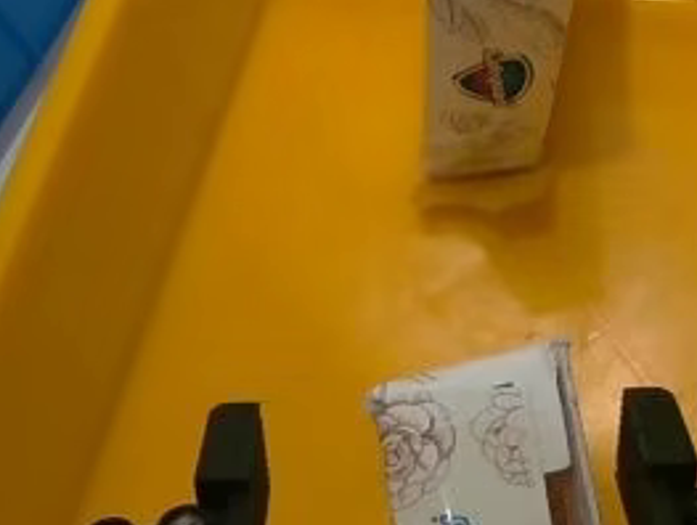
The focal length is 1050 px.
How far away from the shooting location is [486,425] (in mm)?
161

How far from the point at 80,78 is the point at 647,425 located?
165mm

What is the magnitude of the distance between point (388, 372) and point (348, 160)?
0.07 meters

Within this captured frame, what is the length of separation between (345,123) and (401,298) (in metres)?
0.06

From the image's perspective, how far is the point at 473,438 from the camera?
0.527 ft

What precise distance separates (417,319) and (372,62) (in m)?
0.09

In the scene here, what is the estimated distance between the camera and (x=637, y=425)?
16.8 centimetres

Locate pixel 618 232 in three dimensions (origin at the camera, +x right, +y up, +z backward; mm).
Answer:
(76, 9, -289)

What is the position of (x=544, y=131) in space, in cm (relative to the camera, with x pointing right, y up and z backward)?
(5.4, 3.6, -28.5)

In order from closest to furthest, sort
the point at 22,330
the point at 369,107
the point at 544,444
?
the point at 544,444 < the point at 22,330 < the point at 369,107

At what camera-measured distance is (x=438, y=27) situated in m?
0.24

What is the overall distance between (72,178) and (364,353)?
0.09 metres

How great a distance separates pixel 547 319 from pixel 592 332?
13mm

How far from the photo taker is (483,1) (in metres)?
0.23

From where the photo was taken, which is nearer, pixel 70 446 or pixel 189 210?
pixel 70 446

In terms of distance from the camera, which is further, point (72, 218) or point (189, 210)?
point (189, 210)

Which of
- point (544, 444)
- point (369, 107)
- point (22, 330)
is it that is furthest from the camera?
point (369, 107)

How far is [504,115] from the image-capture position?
0.27 metres

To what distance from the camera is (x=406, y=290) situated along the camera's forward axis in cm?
29.4

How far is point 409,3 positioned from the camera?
1.092 feet

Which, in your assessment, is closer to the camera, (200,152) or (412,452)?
(412,452)

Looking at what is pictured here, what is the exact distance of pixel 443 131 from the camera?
278 mm

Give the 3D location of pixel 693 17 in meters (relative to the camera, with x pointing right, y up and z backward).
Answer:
(0.105, 0.075, -0.313)
